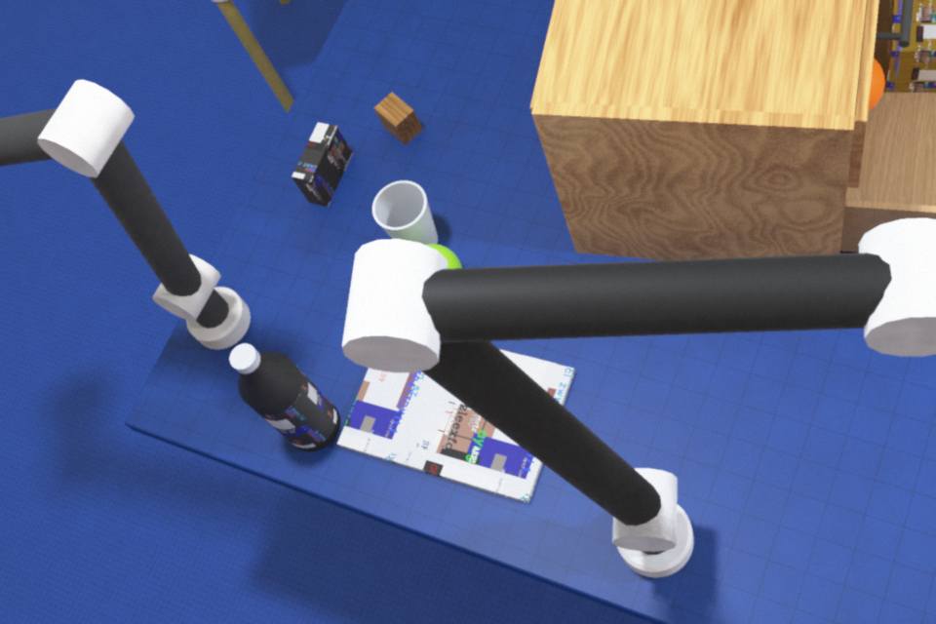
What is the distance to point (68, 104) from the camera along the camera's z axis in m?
1.01

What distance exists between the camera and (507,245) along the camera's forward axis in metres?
1.47

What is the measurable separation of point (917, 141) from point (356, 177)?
72.2cm

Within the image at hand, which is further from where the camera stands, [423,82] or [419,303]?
[423,82]

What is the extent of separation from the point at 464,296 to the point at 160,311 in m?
1.78

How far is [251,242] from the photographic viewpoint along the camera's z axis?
61.56 inches

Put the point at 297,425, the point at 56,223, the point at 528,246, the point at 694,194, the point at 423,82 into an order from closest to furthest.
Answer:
the point at 694,194
the point at 297,425
the point at 528,246
the point at 423,82
the point at 56,223

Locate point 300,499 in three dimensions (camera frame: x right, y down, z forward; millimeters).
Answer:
(-313, 351, 2136)

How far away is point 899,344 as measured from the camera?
73.4 cm

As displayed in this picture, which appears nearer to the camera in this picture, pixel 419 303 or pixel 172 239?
pixel 419 303

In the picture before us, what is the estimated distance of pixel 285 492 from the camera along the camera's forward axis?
2149 mm

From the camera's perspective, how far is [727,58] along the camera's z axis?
114.5 cm

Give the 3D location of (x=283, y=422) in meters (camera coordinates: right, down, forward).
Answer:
(-0.213, 0.127, 1.313)

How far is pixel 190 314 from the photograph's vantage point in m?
1.40

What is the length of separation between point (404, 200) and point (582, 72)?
1.183 ft

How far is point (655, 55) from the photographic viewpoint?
1168 mm

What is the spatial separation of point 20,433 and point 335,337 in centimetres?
117.6
